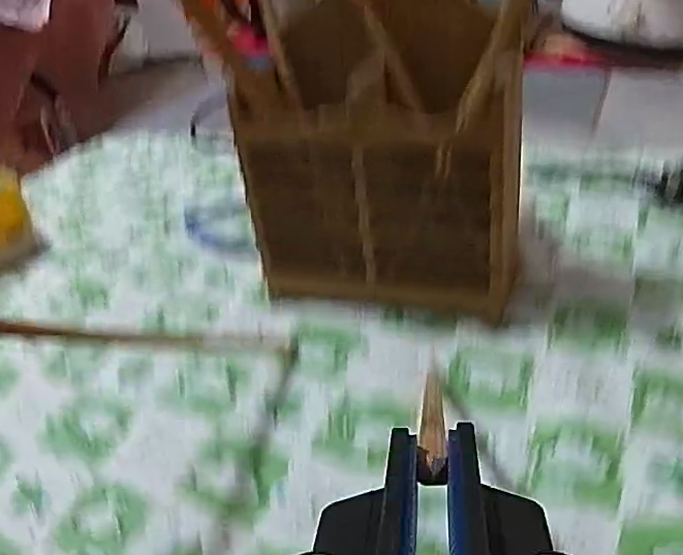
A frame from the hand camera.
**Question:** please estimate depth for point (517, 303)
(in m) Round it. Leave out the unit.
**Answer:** 0.35

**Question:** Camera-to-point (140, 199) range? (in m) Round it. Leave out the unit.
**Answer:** 0.55

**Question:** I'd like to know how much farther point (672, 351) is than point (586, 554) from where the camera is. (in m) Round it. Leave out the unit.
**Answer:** 0.09

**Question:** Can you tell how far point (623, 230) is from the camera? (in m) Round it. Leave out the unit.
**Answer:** 0.40

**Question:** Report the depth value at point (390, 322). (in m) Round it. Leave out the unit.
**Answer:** 0.36

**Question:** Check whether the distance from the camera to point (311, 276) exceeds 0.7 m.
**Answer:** No.

